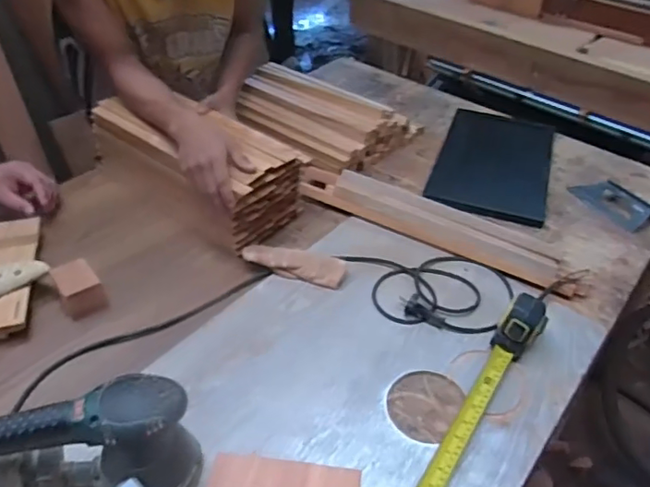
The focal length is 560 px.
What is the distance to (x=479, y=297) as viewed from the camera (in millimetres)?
906

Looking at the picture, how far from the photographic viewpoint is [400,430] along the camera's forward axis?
0.726 metres

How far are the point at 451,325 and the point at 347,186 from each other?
0.359 metres

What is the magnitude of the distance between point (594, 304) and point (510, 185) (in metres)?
0.337

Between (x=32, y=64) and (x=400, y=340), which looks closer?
(x=400, y=340)

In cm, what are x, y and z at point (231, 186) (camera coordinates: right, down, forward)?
(-14.3, -8.7, 87.6)

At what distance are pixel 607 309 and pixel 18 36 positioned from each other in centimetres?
187.9

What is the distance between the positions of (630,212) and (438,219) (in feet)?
1.308

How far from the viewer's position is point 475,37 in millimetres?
1543

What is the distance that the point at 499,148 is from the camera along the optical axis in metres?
1.238

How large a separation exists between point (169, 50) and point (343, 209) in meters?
0.450

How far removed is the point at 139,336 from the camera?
84.8 cm

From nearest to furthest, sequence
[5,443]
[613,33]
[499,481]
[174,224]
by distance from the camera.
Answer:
[5,443] → [499,481] → [174,224] → [613,33]

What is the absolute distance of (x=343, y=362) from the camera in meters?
0.801

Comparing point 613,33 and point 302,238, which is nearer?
point 302,238

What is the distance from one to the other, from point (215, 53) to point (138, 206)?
35.0 centimetres

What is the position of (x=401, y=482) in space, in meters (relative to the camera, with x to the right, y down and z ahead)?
(0.092, 0.289, 0.677)

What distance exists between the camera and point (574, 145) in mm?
1290

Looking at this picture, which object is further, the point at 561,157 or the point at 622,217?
the point at 561,157

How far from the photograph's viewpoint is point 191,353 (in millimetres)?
812

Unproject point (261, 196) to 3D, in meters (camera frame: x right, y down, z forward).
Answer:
(-0.103, -0.077, 0.936)

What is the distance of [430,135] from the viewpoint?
133.7 cm

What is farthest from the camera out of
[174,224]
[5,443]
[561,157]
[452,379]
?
[561,157]
